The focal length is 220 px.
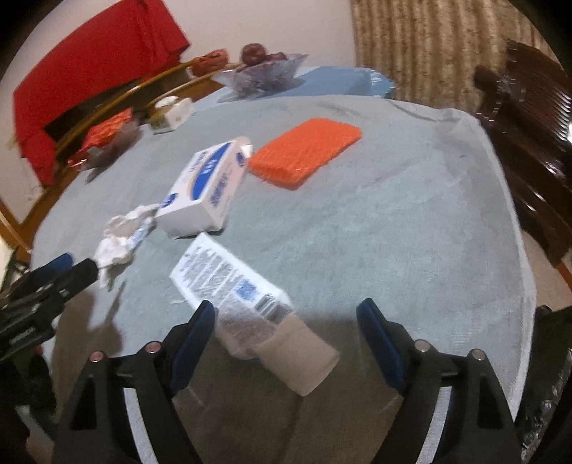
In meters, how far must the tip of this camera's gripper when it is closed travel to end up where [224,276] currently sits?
0.046

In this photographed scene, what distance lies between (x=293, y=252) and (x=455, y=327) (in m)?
0.115

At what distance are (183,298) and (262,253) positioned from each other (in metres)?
0.066

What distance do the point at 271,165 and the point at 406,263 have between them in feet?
0.448

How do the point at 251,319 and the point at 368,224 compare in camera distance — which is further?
the point at 368,224

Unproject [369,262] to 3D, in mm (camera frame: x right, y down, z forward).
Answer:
(53, 12, 130)

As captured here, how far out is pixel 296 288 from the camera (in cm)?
13.1

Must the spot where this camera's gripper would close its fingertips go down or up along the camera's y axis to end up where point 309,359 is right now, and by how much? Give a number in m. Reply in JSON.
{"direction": "down", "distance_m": 0.019}

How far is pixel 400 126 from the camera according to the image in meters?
0.222

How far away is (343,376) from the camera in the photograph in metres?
0.094

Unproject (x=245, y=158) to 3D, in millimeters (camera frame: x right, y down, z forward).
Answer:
(-43, -91, 221)

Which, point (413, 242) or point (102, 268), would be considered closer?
point (413, 242)

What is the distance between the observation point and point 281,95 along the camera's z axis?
1.410 ft

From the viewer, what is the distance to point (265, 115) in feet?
1.018

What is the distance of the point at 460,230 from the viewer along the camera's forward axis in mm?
123

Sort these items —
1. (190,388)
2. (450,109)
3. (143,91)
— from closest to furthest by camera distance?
(190,388)
(450,109)
(143,91)

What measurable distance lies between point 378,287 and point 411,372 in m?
0.066

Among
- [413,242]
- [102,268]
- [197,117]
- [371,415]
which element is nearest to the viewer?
[371,415]

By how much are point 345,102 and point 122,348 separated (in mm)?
393

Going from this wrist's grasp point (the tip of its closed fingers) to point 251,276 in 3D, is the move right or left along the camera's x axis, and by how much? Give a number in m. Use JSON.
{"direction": "left", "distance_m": 0.023}

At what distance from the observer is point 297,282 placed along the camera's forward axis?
0.436 feet

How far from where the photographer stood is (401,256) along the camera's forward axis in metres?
0.128

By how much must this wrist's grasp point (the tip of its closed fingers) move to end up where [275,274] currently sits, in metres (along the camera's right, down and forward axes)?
(-0.008, -0.017, 0.011)

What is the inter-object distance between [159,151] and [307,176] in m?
0.345

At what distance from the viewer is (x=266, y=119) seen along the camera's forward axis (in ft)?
0.984

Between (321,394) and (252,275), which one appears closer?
(321,394)

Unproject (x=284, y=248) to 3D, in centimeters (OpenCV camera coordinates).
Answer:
(-0.1, 0.4, 15.1)
